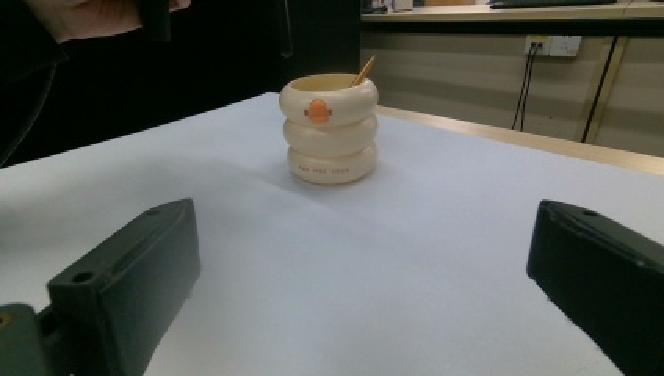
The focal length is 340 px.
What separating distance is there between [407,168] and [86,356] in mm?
354

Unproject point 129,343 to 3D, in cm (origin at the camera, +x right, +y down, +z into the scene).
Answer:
(-3.6, 2.8, 6.0)

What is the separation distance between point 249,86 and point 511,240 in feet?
3.17

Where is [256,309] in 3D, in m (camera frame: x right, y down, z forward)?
(-0.050, 0.081, 0.226)

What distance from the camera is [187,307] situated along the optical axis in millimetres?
231

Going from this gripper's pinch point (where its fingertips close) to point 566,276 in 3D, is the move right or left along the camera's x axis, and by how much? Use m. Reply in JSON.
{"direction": "right", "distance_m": 0.042}

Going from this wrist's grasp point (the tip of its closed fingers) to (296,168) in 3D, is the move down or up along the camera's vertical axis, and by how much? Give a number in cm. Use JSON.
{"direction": "up", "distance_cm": 2.7}

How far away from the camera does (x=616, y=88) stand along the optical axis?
3.881 feet

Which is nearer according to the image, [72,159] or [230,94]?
[72,159]

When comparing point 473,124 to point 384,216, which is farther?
point 473,124

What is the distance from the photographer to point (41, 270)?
0.28 meters

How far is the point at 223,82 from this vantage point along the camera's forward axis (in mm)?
994

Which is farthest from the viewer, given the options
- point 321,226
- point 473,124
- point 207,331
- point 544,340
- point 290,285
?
point 473,124

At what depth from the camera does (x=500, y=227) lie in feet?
0.92

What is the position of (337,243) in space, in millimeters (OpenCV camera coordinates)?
(5, 46, 278)

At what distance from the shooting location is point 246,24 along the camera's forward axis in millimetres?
1009

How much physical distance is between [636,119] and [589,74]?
224 mm

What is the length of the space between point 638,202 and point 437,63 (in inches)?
54.12

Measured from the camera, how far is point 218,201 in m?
0.35

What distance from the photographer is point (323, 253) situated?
0.27 m

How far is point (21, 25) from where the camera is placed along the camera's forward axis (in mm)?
267

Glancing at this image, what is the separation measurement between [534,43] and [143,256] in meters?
1.52

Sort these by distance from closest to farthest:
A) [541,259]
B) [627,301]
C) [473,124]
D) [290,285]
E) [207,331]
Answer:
[627,301] < [541,259] < [207,331] < [290,285] < [473,124]

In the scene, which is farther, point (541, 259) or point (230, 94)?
point (230, 94)

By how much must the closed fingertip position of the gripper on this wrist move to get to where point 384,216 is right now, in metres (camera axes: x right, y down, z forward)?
(0.038, 0.020, 0.193)

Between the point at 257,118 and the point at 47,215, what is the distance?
0.32 m

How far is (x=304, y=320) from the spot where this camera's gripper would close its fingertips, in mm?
131
